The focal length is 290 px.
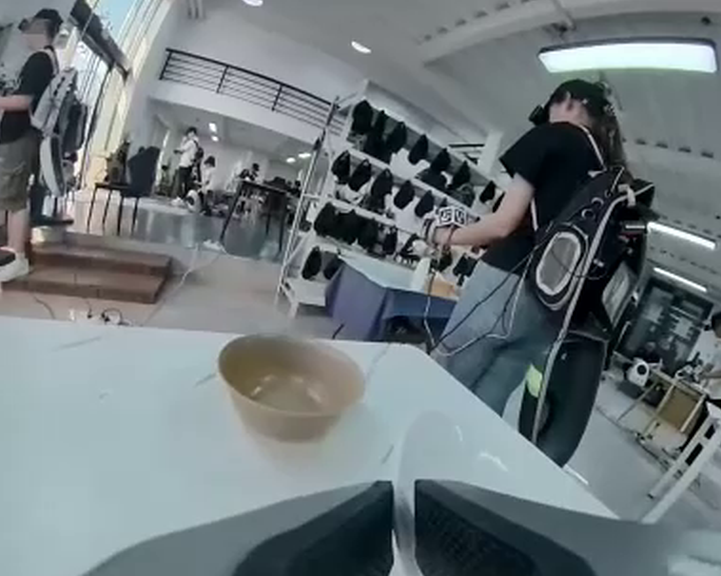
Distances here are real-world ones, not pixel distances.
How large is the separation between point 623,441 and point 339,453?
10.454ft

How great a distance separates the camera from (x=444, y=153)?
99.42 inches

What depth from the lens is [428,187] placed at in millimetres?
2575

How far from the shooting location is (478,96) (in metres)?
3.006

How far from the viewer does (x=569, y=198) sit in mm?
617

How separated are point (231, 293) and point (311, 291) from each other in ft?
2.389

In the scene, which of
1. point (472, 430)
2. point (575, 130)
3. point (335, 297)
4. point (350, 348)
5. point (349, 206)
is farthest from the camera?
point (349, 206)

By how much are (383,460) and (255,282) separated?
2.832 m

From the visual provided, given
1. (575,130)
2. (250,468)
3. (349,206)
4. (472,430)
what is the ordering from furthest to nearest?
(349,206)
(575,130)
(472,430)
(250,468)

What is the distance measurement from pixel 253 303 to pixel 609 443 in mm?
3395

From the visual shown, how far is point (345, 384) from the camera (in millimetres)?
237

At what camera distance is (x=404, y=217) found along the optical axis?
2659 millimetres

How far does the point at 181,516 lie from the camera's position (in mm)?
118

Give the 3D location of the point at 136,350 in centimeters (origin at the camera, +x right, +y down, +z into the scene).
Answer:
(-22.3, 5.3, 24.8)

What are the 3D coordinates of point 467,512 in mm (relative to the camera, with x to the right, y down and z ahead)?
(30, 64, 63)

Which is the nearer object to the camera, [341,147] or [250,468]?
[250,468]

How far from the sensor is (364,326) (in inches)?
61.03

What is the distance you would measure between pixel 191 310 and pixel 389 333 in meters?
1.434

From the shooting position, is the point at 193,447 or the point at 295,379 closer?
the point at 193,447

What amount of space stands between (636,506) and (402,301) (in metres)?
2.077

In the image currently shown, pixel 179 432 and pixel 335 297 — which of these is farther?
pixel 335 297

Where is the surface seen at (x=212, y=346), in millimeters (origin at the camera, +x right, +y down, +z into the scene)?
(-164, 60, 300)

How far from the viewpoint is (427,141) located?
7.890 feet
